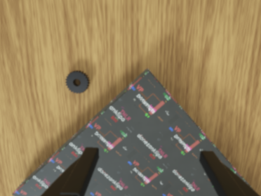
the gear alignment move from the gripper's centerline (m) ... left: 0.07, up: 0.03
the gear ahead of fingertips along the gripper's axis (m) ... 0.07
